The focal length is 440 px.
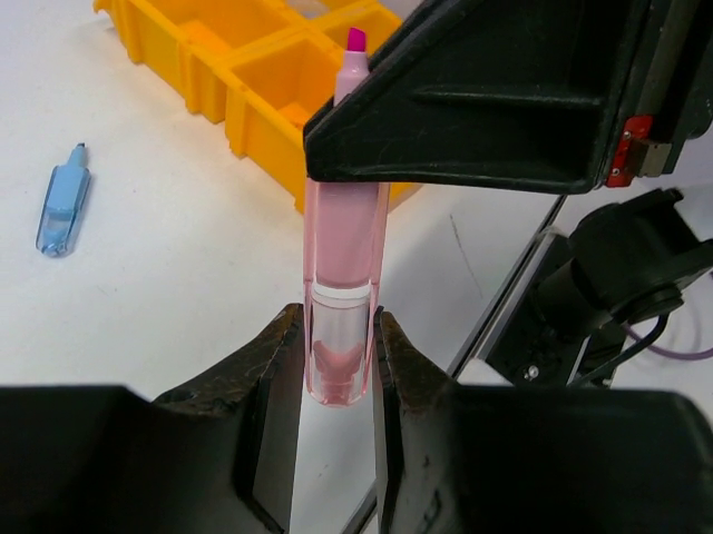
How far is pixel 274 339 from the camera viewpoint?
11.2 cm

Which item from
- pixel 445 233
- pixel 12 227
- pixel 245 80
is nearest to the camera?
pixel 12 227

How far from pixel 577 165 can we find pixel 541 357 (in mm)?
310

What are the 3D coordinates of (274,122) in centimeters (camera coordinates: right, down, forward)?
(-6.7, -12.1, 35.5)

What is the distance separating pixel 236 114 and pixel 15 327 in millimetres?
236

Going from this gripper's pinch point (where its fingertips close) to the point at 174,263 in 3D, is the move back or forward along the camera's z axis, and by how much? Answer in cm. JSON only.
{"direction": "forward", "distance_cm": 20.2}

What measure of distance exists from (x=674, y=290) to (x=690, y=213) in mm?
56

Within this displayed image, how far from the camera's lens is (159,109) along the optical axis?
0.428 metres

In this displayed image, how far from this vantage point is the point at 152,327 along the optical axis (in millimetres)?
321

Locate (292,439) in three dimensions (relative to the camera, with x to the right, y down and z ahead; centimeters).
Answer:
(-1.7, 4.5, 11.6)

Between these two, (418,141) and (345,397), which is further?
(345,397)

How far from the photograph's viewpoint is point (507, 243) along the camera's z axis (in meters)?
0.472

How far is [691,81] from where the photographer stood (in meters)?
0.103

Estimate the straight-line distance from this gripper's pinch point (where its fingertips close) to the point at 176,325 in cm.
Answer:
22.1

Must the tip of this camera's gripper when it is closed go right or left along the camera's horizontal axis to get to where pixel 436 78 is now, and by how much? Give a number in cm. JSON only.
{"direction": "right", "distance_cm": 2.7}

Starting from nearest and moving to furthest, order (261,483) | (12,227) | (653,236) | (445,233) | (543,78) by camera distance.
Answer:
1. (261,483)
2. (543,78)
3. (653,236)
4. (12,227)
5. (445,233)

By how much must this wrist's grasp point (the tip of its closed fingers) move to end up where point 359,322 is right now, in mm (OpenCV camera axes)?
(7, 1, -1)

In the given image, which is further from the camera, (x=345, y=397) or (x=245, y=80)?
(x=245, y=80)

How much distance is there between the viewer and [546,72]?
0.114 m

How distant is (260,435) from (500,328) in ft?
1.167

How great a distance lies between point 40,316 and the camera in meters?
0.304

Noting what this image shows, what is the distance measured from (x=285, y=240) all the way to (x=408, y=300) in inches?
4.84

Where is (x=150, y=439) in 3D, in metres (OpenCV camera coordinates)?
(-0.021, 0.017, 0.044)

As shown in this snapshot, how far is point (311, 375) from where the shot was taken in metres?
0.158

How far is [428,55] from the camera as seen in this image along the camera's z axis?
0.111 meters

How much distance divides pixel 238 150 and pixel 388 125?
1.079 ft

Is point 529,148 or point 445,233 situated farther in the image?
point 445,233
